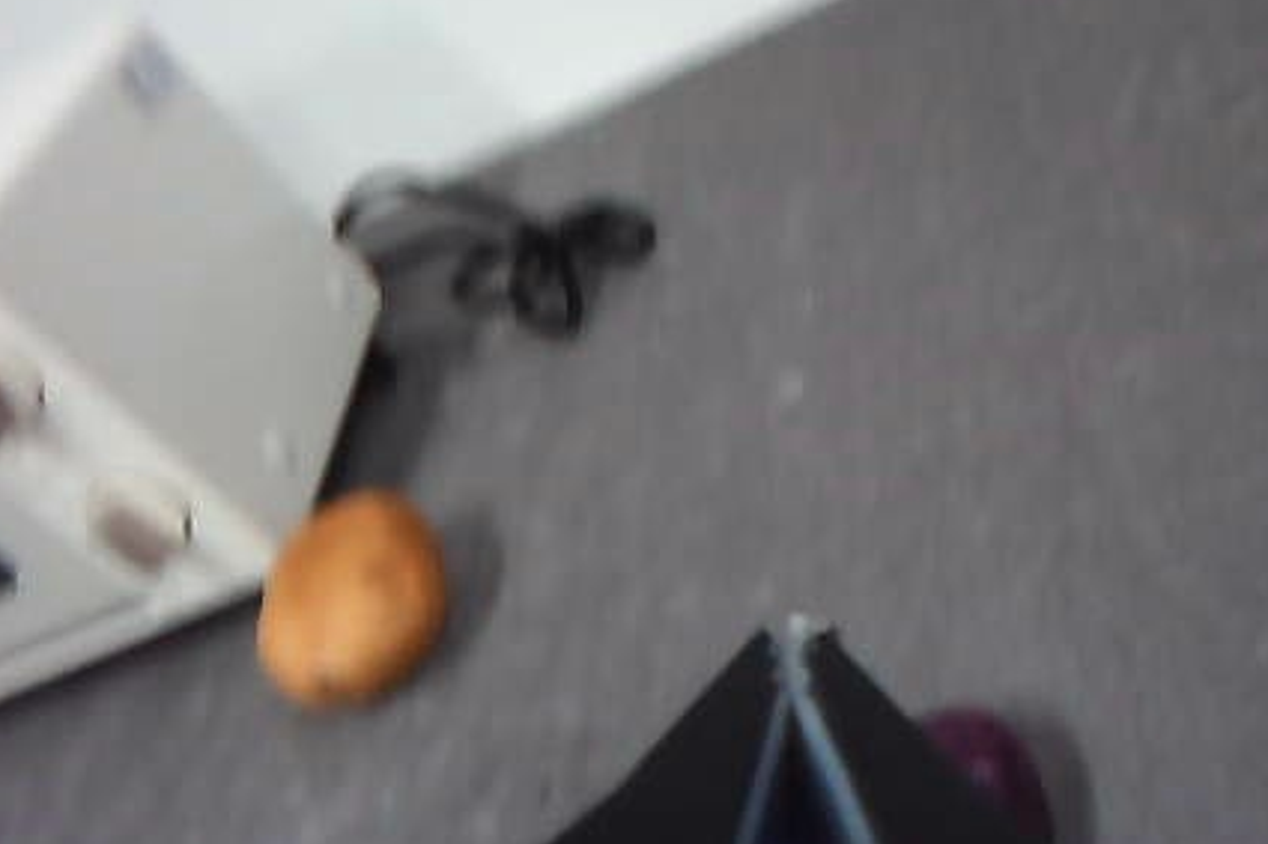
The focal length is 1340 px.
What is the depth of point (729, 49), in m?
0.805
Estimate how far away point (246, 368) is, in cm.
56.4
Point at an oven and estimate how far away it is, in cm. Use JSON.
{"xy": [67, 377], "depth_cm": 47.7}
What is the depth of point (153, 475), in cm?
50.7
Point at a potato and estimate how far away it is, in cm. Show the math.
Pixel: (356, 600)
Endpoints: (353, 493), (353, 705)
Apparent size = 705 - 493 = 212 px
True size: about 8.0 cm
Distance from the camera = focal length * true size / apparent size = 1340 * 8.0 / 212 = 50.6 cm
